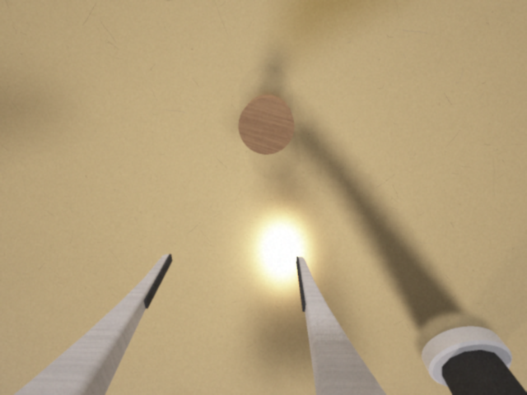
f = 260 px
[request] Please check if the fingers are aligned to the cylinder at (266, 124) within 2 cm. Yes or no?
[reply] No
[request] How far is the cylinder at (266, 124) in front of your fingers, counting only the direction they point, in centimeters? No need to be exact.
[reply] 10 cm
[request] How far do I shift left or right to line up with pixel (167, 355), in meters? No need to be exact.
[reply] Left 0.12 m
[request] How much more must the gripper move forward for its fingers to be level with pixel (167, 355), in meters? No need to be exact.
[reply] 0.13 m
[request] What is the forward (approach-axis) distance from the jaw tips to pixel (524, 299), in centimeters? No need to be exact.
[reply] 12 cm
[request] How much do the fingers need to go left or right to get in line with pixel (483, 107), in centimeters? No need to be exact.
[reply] Right 18 cm
